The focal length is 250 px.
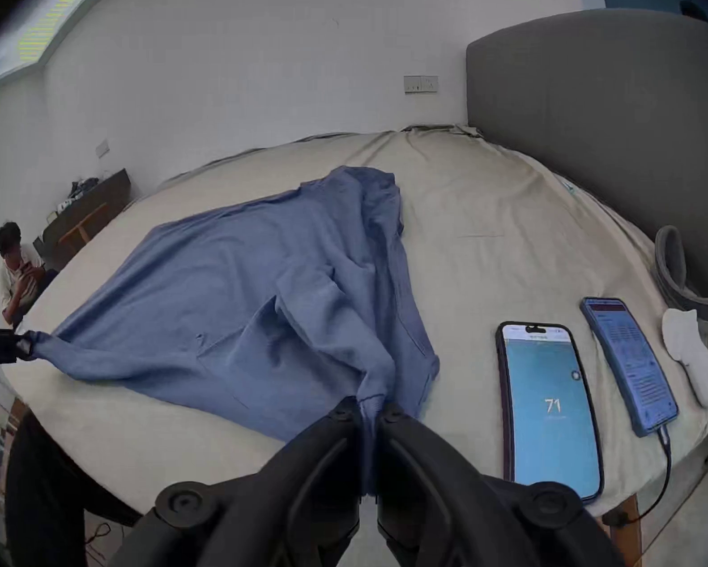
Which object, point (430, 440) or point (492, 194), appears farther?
point (492, 194)

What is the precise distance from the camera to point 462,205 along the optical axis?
0.402 m

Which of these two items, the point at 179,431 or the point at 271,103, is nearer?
the point at 179,431

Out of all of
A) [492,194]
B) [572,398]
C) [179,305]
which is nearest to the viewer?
[572,398]

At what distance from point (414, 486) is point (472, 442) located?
0.116 meters

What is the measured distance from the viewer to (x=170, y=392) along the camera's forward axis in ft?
0.604

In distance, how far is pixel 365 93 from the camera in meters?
1.090

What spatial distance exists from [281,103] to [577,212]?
140.0 cm

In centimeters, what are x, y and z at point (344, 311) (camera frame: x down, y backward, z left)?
(2.1, -19.6, 0.8)

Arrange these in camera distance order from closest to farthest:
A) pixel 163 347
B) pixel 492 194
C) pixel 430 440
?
pixel 430 440
pixel 163 347
pixel 492 194

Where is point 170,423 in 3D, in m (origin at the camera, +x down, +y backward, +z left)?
(0.123, -0.168, 0.168)

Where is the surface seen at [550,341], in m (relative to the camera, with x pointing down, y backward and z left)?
(0.050, -0.178, -0.175)

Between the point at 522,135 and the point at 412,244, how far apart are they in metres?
0.758

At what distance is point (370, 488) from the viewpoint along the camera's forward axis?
8.2cm

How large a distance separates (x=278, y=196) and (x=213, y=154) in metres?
1.215

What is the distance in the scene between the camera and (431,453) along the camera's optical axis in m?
0.064

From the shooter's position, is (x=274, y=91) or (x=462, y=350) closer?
(x=462, y=350)

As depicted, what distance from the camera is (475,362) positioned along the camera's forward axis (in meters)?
0.188

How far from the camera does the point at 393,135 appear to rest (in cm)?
103.1

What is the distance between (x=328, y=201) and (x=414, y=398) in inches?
13.48

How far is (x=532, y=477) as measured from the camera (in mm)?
101

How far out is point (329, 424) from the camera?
0.084 m

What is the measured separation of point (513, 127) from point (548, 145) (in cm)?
23.5
